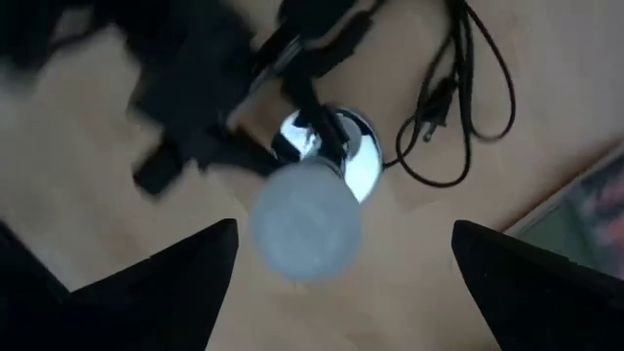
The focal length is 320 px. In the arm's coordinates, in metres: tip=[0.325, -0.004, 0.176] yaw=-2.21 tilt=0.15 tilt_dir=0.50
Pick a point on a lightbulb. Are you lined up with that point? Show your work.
Lightbulb: at (304, 219)
Going straight down, the gripper lands at: (353, 139)
Offset right in the image ≈ -0.020 m
Offset up in the image ≈ -0.016 m
Image right, in the arm's axes = (cos(yaw), sin(yaw)) = (cos(-2.21), sin(-2.21)) = (-0.597, -0.803)
Image up, in the arm's axes = (-sin(yaw), cos(yaw)) = (0.803, -0.597)
Move = offset right · image right + offset up · image up = -0.020 · (-0.597, -0.803) + (-0.016) · (0.803, -0.597) = (-0.001, 0.026) m
Goal = tip + move = (0.325, -0.004) + (-0.001, 0.026) = (0.324, 0.022) m
Length of the move = √((-0.001)² + 0.026²) = 0.026 m
Lined up (within 0.02 m)? 0.026 ≥ 0.02, so no
